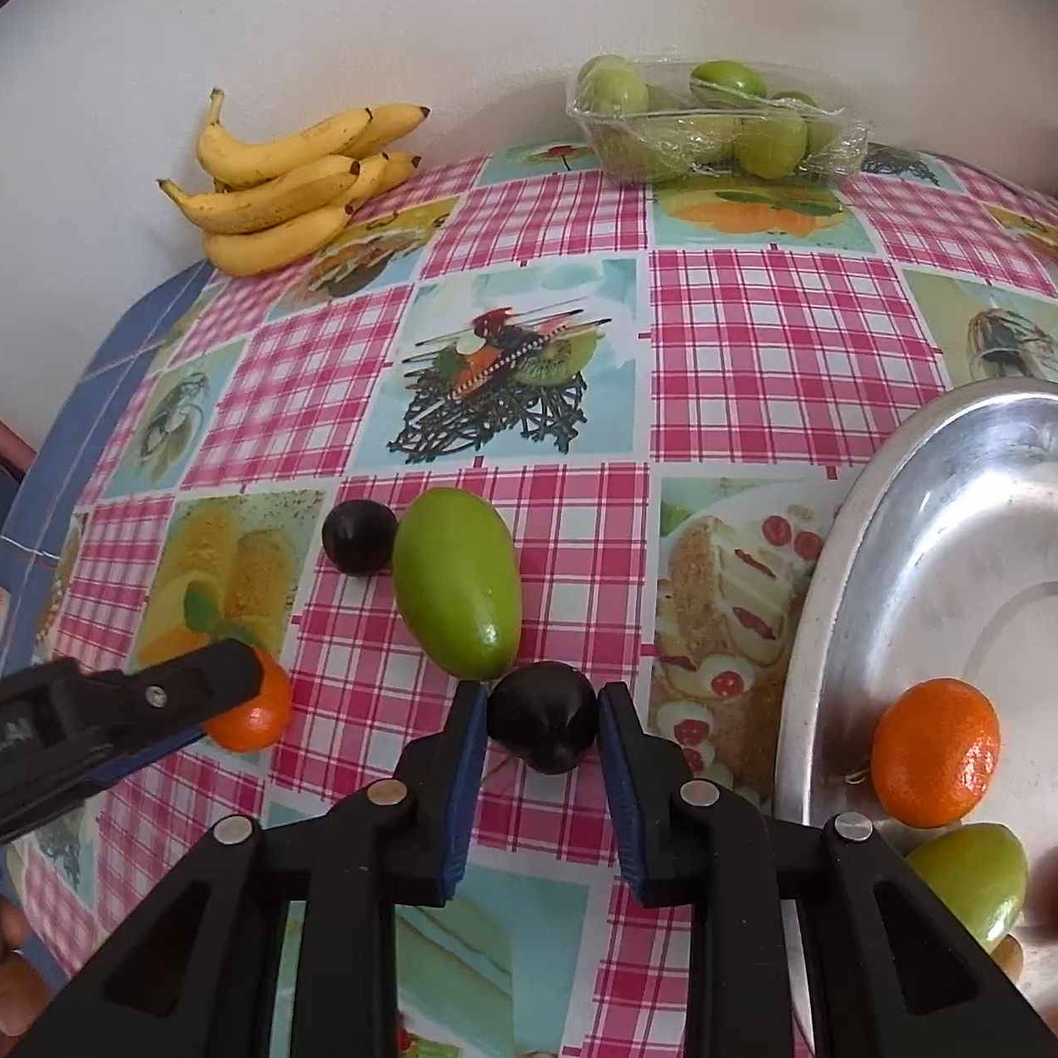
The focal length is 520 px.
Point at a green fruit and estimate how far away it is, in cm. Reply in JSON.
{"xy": [454, 568], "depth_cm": 13.2}
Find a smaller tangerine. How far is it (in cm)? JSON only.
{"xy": [254, 723], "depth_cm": 13.1}
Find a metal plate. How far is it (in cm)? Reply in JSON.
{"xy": [966, 553], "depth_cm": 12.0}
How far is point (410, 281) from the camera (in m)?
0.248
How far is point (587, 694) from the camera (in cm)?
11.8
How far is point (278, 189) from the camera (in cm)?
27.0
